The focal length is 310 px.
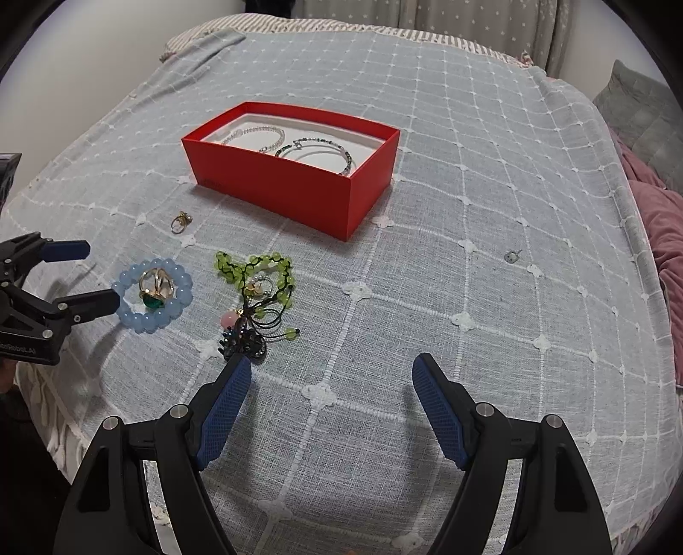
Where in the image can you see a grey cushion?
(635, 106)

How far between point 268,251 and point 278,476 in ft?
0.489

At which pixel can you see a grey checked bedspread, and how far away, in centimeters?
[470,192], 24.0 centimeters

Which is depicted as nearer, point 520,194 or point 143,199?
point 143,199

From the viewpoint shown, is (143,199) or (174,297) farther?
(143,199)

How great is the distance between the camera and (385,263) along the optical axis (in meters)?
0.182

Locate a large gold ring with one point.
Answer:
[156, 285]

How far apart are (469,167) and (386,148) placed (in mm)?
166

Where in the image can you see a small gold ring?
(182, 220)

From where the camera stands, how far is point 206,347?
0.147 metres

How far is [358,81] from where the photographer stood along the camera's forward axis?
0.469m

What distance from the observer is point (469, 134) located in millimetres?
340

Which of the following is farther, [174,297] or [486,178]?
[486,178]

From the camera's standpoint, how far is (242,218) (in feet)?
0.680

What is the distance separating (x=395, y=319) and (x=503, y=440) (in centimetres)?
11.4

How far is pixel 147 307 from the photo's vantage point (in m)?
0.159

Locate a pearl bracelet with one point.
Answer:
[255,135]

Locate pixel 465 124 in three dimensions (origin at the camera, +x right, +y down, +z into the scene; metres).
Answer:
(0.248, -0.307, 0.372)

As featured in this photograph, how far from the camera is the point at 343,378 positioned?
13.8 centimetres

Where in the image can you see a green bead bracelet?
[255, 267]

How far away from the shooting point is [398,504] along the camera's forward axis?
0.100m

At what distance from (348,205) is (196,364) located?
0.139 m

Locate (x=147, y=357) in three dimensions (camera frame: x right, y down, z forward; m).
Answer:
(-0.121, 0.045, 0.138)
